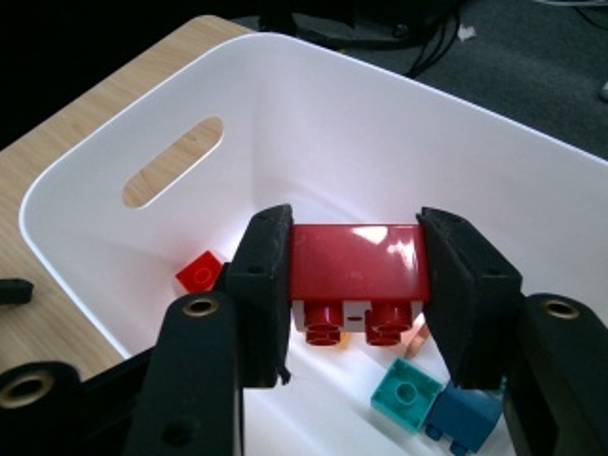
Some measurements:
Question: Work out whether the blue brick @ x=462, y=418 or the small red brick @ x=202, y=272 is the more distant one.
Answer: small red brick

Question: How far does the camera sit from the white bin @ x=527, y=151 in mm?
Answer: 192

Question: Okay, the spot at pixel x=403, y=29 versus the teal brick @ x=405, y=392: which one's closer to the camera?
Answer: teal brick @ x=405, y=392

